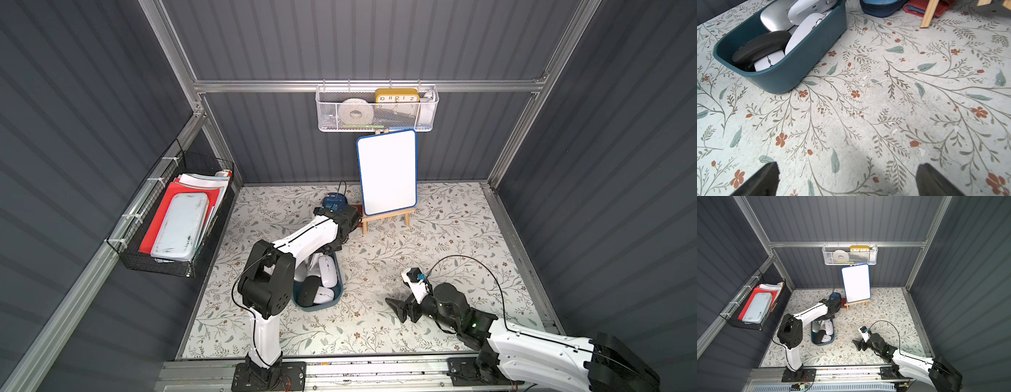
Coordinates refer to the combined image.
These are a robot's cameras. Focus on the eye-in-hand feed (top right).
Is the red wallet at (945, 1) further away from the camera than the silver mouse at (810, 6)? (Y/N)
Y.
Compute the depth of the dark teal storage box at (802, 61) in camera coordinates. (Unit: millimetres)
241
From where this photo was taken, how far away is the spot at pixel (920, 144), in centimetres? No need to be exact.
19
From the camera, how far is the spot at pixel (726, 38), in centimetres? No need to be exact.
26
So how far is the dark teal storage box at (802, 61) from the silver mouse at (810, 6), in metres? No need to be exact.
0.11
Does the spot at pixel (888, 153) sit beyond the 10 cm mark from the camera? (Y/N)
Y.
